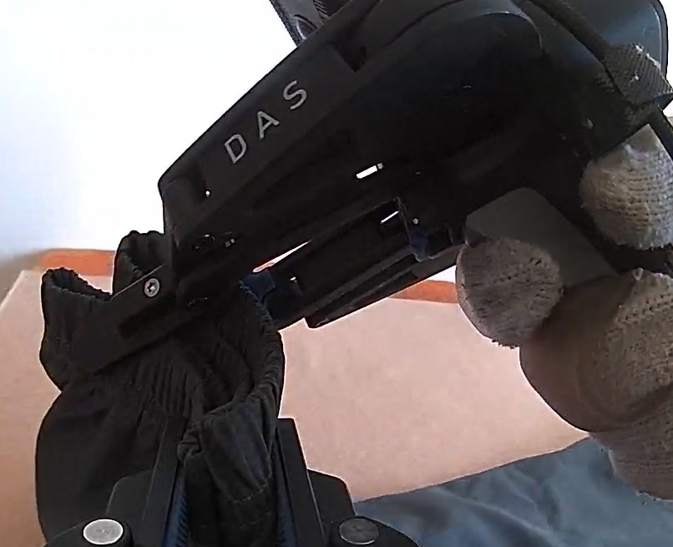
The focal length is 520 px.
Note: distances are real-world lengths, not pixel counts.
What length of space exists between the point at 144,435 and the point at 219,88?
470mm

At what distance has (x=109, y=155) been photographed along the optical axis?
51.8cm

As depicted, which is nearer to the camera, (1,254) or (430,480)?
(430,480)

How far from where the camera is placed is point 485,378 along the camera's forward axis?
1.504ft

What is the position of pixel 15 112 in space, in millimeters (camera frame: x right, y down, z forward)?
(-347, -188, 468)

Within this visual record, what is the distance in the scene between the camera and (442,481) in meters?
0.316

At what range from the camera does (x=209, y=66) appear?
0.507 metres

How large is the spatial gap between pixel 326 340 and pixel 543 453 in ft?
0.704

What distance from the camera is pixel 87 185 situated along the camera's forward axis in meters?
0.525

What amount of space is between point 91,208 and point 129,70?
0.166m

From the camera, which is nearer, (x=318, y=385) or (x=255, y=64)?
(x=318, y=385)

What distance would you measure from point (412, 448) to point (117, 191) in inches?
16.51

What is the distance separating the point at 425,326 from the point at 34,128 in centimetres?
48.0

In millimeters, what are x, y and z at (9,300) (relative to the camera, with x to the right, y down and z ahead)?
(-303, 23, 408)

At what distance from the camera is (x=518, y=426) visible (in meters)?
0.396

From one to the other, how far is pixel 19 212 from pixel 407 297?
46.9cm

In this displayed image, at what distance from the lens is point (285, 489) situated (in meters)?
0.091

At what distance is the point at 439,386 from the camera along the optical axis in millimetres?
430

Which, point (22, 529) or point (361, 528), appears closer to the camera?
point (361, 528)

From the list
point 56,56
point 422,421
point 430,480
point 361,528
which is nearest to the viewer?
point 361,528

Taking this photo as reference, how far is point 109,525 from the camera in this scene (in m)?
0.071

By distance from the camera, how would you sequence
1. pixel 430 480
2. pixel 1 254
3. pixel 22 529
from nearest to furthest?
pixel 22 529 < pixel 430 480 < pixel 1 254

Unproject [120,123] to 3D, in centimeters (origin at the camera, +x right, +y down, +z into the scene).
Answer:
(-23.0, -16.9, 50.8)
